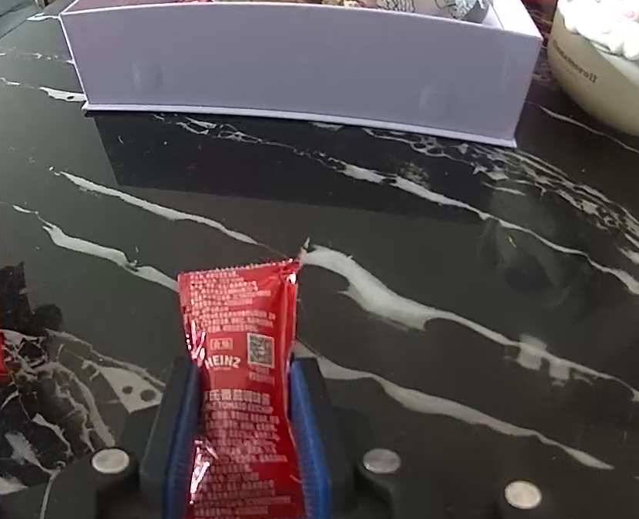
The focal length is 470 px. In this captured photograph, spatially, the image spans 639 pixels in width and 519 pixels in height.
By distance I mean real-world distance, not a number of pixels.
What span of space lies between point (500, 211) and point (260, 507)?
0.15m

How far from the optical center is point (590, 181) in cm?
20.3

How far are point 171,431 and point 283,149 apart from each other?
0.481 ft

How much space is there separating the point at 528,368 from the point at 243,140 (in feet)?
0.50

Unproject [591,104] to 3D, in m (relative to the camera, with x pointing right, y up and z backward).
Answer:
(0.155, 0.083, -0.222)

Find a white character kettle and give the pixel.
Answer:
(630,23)

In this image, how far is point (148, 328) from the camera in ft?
0.49

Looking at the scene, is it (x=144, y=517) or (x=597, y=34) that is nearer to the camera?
(x=144, y=517)

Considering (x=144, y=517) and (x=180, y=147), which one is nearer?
(x=144, y=517)

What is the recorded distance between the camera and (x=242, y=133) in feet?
0.69

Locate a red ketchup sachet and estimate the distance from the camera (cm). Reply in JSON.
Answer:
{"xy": [242, 376], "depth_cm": 12.1}

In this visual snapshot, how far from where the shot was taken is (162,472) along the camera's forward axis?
7.4cm

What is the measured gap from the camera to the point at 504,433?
13.2 centimetres

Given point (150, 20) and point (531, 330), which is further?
point (150, 20)

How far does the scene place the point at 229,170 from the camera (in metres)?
0.20

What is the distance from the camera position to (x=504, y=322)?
0.513 ft

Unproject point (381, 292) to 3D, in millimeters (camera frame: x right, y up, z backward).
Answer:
(21, -11, -162)

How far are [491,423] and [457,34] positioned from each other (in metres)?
0.15

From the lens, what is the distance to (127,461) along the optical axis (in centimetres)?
7.4
